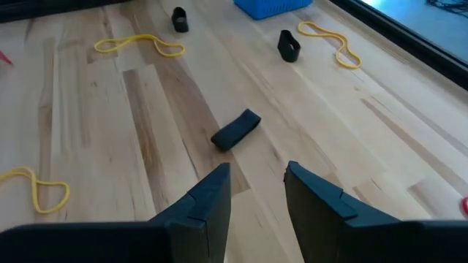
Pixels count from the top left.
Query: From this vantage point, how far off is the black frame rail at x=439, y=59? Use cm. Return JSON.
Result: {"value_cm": 32.8}
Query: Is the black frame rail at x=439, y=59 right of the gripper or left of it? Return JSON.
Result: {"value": "right"}
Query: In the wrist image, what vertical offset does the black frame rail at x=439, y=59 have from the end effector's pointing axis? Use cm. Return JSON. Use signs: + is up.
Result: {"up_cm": 3.4}
